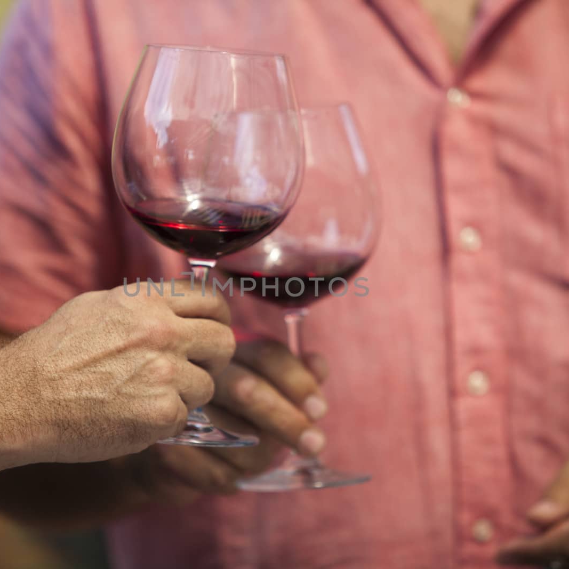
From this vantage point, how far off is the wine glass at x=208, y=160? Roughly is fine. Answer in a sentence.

The camera is 663mm from the wine glass at x=208, y=160.

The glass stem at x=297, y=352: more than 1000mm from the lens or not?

no

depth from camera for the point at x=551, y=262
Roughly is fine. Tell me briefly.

953mm or so.

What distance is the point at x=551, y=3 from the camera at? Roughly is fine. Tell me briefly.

Close to 967mm.

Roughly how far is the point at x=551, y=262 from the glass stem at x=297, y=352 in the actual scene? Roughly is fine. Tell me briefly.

Straight line: 247mm.

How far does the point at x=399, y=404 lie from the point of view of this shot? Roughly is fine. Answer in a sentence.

I'd say 947mm.

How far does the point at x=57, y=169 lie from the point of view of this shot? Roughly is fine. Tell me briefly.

About 970mm from the camera.

